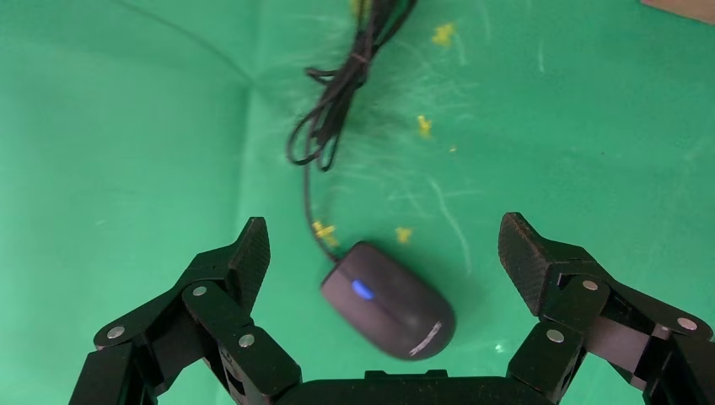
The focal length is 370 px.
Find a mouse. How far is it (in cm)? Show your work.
Location: (389, 299)
Endpoints: (365, 337), (415, 275)
Size in pixels = √((415 − 365)² + (337 − 275)²) = 80 px
True size ≈ 5.7 cm
Distance = focal length × true size ÷ size in pixels = 370 × 5.7 ÷ 80 = 26.4 cm
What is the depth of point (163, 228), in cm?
23.4
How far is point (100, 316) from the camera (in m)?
0.242
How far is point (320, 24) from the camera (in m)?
0.218
